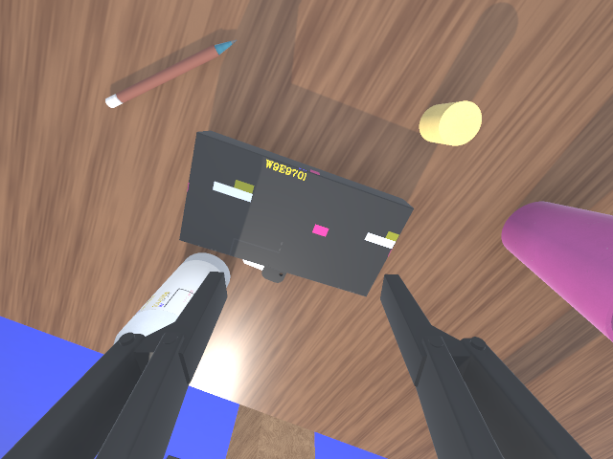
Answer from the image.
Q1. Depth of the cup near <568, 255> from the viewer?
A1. 174 millimetres.

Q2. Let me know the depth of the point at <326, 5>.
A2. 180 millimetres.

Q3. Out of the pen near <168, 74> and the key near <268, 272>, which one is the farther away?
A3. The key.

